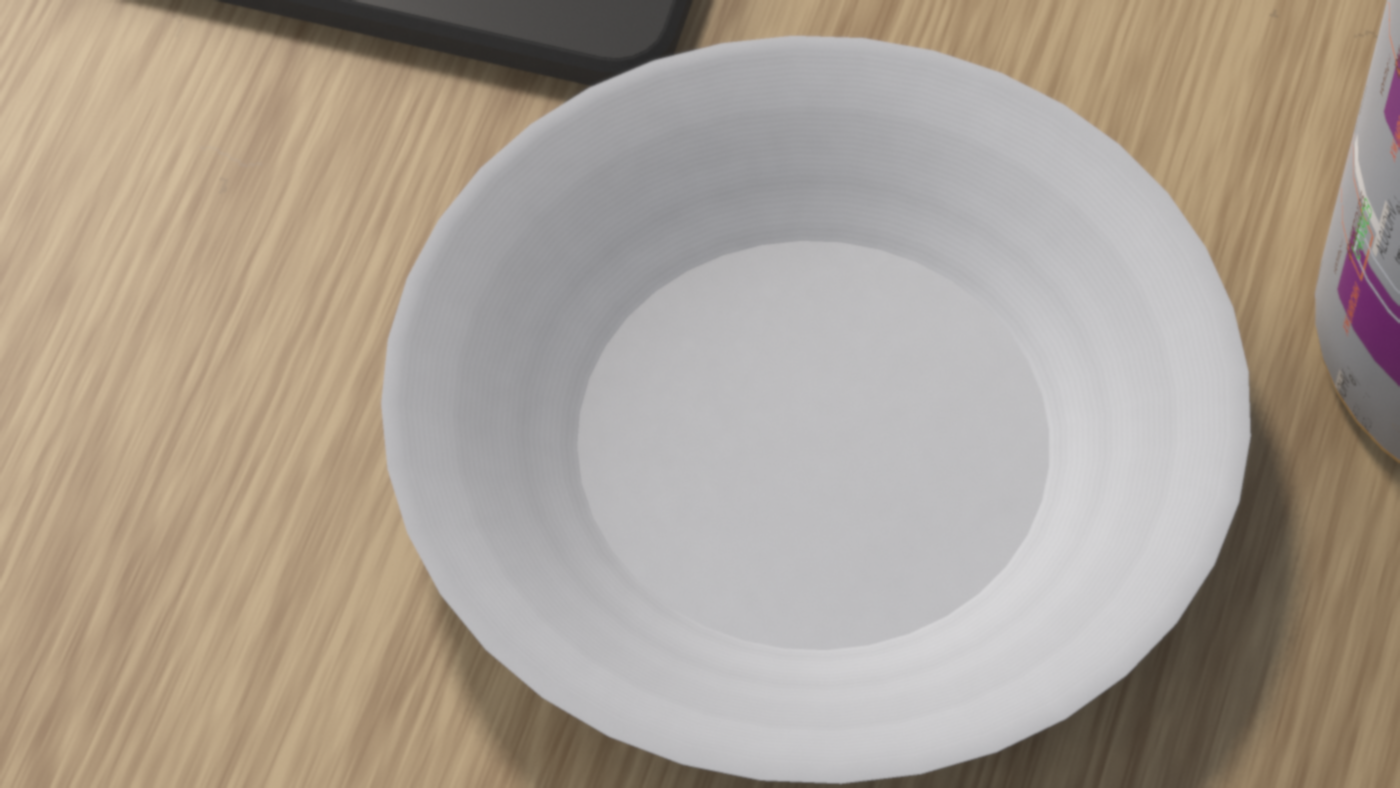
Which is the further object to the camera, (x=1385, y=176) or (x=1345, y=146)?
(x=1345, y=146)

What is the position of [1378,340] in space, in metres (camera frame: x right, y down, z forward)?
(0.108, -0.009, 0.598)

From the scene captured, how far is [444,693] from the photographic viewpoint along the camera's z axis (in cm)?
60.0

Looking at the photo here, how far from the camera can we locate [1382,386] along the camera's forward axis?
1.985 ft

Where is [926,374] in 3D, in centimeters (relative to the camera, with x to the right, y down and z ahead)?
(3.8, -0.3, 62.5)

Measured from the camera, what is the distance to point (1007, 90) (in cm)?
63.4

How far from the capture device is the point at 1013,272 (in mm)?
631

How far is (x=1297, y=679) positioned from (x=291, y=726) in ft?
0.529

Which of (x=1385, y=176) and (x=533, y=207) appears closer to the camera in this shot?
(x=1385, y=176)

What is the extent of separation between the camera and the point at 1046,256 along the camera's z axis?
2.064 feet

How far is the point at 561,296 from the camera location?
627 mm

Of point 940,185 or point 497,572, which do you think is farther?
point 940,185

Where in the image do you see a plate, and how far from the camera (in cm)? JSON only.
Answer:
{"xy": [816, 409], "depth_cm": 62.2}

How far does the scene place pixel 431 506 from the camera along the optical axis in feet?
1.953

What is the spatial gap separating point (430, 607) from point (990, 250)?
0.113m

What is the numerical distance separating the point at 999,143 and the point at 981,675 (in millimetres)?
99

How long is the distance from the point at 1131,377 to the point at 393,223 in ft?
0.428

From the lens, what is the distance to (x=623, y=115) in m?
0.635
